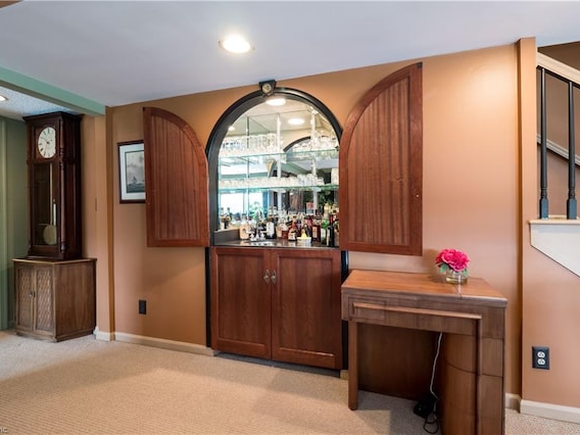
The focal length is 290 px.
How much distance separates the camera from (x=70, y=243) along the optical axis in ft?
10.1

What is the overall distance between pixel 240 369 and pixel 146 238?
1.45 meters

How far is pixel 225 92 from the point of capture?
2537mm

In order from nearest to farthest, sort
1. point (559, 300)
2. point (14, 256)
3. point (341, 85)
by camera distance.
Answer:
point (559, 300), point (341, 85), point (14, 256)

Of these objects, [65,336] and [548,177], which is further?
[65,336]

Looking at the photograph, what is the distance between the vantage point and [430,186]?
1.99 meters

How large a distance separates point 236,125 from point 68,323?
8.63 feet

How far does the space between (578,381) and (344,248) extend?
1.55 m

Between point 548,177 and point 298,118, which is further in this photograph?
point 298,118

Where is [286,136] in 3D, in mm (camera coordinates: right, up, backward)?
(-32, 857, -3094)

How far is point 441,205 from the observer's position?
1.97 meters

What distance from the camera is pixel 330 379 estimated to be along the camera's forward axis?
2187 millimetres

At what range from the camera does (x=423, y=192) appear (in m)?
2.00

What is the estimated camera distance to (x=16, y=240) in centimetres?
350

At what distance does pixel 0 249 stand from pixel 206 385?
3.04 m

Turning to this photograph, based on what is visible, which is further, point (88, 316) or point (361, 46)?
point (88, 316)

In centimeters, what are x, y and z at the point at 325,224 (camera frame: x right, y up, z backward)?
(32, -6, -258)

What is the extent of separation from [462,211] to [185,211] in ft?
6.96

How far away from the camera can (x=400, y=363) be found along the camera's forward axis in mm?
2005

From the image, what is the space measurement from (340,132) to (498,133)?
3.37 feet

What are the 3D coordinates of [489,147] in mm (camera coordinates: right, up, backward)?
(1295, 453, -1855)

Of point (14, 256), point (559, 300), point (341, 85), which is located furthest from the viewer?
point (14, 256)

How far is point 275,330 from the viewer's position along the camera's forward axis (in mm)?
2341
